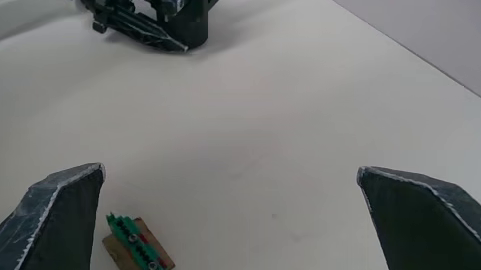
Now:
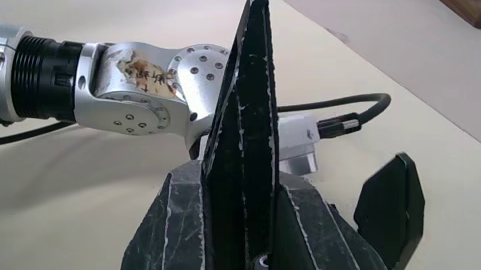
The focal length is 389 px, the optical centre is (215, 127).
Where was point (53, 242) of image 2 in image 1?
[12, 144]
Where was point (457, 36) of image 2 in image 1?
out of view
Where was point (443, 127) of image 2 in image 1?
[353, 23]
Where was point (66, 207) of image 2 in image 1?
[19, 114]
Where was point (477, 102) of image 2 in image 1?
[380, 2]
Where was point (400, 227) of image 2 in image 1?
moved
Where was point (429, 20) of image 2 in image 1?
out of view
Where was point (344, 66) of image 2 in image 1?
out of view
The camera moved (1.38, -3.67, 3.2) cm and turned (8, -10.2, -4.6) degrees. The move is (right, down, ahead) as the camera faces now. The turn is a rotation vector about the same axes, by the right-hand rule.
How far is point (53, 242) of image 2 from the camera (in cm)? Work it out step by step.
In image 1: (12, 144)
Lens distortion: small
Corrected for the turn = (12, 144) rotated by (-8, 10.2, 4.6) degrees = (89, 183)
Disparity in y = 183 − 242 = -59 px
Pixels from centre = 183 − 127 = 56 px
Depth = (focal length × move down − pixels from centre × move ahead) ÷ disparity = (389 × (-3.67) − 56 × 3.2) ÷ (-59) = (-1427.63 − 179.2) ÷ (-59) = -1606.83 ÷ (-59) = 27.2 cm
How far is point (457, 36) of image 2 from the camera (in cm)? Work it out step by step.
In image 1: out of view, so can't triangulate
Estimated depth ≈ 44.3 cm
